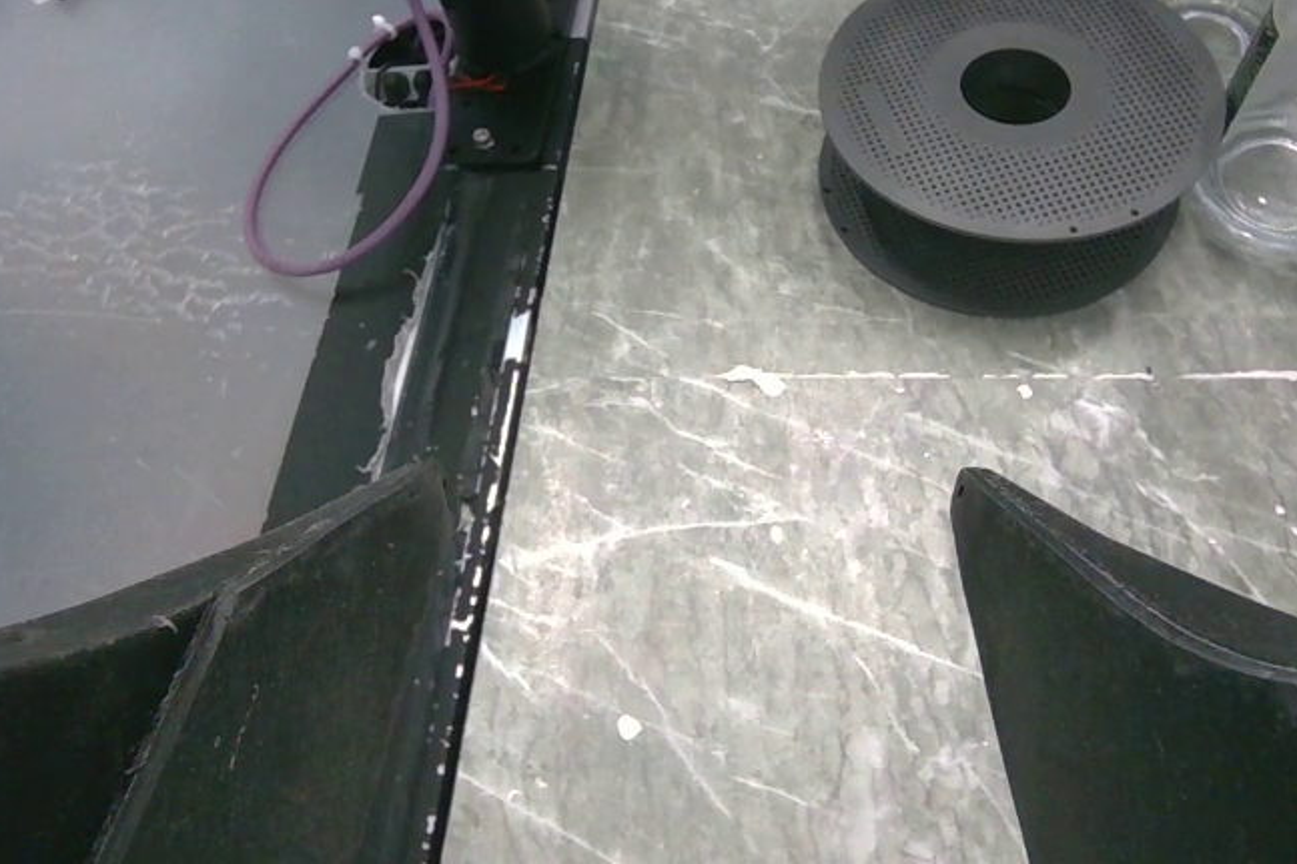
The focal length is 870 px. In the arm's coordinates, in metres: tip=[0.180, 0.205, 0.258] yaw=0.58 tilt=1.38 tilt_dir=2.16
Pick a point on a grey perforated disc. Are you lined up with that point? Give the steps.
Grey perforated disc: at (1057, 181)
Going straight down, the gripper lands at: (768, 713)
Offset right in the picture: about 0.144 m
Offset up in the picture: about 0.224 m
Picture right, in the arm's axes = (cos(yaw), sin(yaw)) = (cos(0.58), sin(0.58)) = (0.836, 0.548)
Picture up, in the arm's axes = (-sin(yaw), cos(yaw)) = (-0.548, 0.836)
Move = offset right * picture right + offset up * picture up = 0.144 * (0.836, 0.548) + 0.224 * (-0.548, 0.836) = (-0.002, 0.266) m
Target = tip + move = (0.180, 0.205) + (-0.002, 0.266) = (0.178, 0.471) m
Distance to move = sqrt((-0.002)^2 + 0.266^2) = 0.266 m
Lined up (within 0.02 m)? 0.266 >= 0.02, so no
